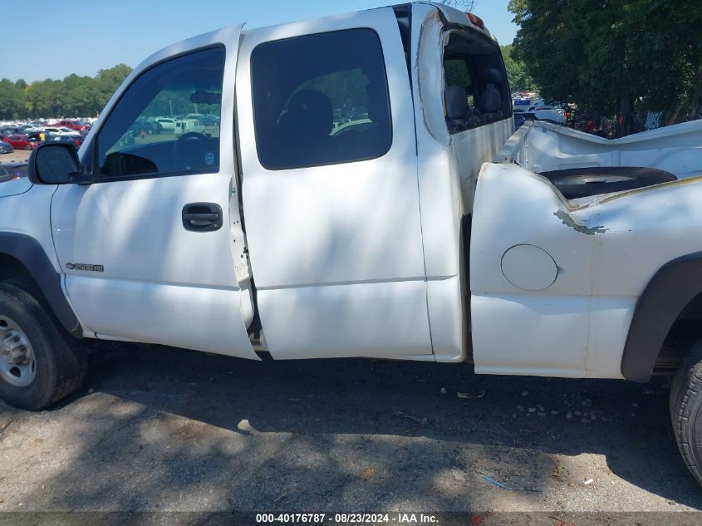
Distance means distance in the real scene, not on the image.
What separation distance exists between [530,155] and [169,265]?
9.32 ft

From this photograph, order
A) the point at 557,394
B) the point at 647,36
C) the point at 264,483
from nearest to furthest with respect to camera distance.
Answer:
1. the point at 264,483
2. the point at 557,394
3. the point at 647,36

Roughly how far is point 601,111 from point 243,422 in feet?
95.0

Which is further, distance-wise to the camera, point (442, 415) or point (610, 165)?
point (610, 165)

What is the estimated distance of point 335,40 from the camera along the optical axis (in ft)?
9.92

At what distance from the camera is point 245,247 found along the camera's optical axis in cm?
313

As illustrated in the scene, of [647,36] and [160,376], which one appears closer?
[160,376]

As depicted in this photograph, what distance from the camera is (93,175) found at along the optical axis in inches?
136

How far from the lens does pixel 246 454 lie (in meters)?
3.44

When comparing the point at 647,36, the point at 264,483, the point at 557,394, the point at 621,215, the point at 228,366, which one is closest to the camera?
the point at 621,215

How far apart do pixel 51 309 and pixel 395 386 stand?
2.22 meters

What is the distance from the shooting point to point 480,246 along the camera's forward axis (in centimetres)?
268

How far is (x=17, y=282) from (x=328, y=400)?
2.07 meters

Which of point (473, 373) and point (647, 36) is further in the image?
point (647, 36)

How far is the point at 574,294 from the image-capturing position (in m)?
2.65

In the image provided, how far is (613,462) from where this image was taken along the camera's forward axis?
10.4 feet

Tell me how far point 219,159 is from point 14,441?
217 cm

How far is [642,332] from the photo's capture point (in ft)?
8.50

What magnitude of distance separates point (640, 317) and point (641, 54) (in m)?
11.6

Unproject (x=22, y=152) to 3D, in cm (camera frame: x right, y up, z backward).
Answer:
(-2534, 851, -4806)

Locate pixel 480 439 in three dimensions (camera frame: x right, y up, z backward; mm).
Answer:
(711, -967, -3426)

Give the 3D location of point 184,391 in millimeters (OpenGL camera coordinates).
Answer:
(-1127, -874, -4234)

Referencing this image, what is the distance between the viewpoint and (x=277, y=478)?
3199mm
